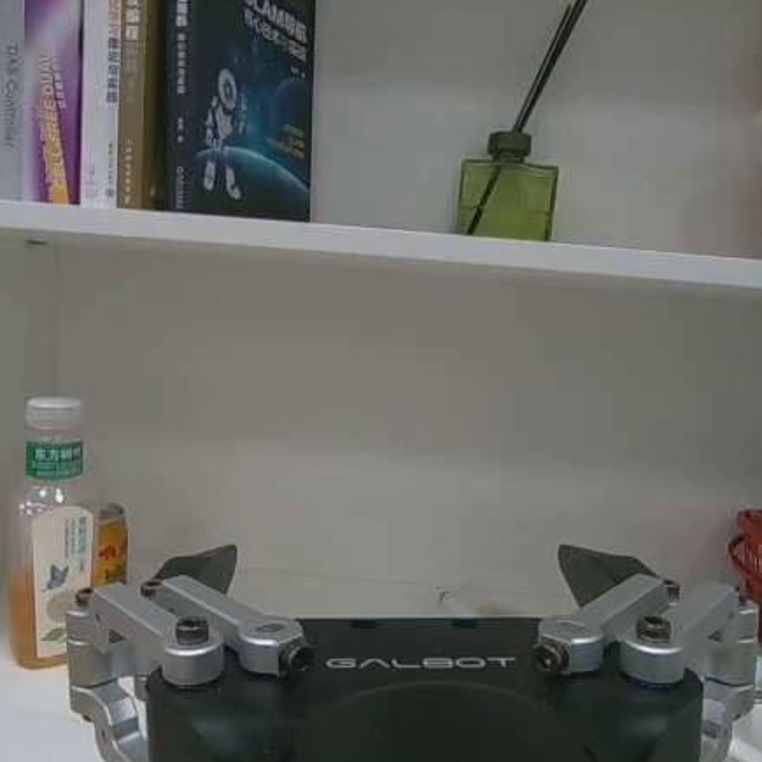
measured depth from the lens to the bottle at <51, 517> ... 51 cm
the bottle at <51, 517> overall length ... 20 cm
